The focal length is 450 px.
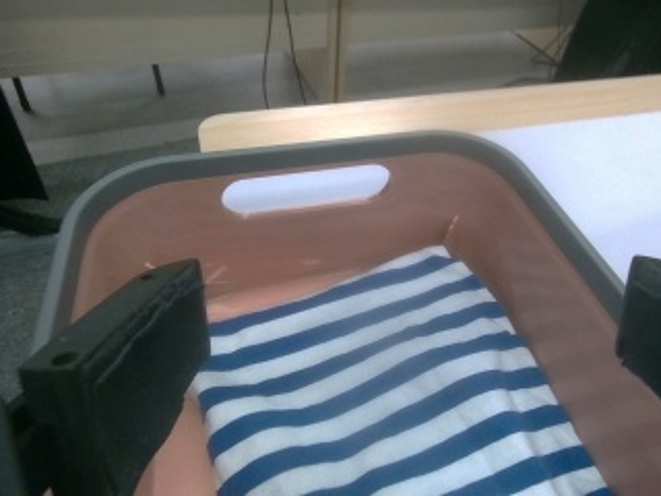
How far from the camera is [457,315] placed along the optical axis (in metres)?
0.216

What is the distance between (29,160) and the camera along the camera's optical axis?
1.027 metres

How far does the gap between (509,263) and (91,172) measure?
1.331 m

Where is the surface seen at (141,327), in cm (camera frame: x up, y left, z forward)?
(-1.3, 3.0, 7.4)

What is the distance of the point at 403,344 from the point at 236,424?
8.0 centimetres

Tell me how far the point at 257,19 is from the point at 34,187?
27.86 inches

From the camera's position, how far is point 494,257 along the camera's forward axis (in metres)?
0.224

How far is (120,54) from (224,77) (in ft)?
1.591

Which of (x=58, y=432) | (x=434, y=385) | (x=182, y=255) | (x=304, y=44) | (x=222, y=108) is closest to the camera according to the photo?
(x=58, y=432)

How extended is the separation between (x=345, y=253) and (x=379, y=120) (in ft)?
0.697

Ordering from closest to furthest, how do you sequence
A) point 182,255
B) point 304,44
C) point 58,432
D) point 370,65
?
point 58,432 < point 182,255 < point 304,44 < point 370,65

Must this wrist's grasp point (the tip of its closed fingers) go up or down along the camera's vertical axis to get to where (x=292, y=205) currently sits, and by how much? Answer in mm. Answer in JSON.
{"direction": "up", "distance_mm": 28}

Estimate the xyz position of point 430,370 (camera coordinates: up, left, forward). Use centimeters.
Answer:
(-5.4, -4.5, 19.5)

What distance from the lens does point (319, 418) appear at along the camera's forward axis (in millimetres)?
188

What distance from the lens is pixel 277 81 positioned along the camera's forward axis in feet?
5.481

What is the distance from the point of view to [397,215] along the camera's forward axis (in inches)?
9.60

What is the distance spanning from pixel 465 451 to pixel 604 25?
5.181 feet

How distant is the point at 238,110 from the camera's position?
1531 millimetres

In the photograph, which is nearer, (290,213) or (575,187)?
(290,213)

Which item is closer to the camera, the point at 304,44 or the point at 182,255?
the point at 182,255

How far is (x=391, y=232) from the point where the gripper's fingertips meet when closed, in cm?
14.0

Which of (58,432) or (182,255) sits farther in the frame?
(182,255)

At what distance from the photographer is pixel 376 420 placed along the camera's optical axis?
0.604 feet

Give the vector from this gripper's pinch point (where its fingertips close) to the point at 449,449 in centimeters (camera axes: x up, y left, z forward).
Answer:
(-7.3, -2.7, 6.1)

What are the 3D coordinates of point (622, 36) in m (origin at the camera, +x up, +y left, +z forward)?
(0.652, -0.899, 1.295)

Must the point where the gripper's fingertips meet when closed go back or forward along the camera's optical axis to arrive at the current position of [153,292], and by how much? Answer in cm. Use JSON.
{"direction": "back", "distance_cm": 2.9}

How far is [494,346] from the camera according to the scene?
0.667ft
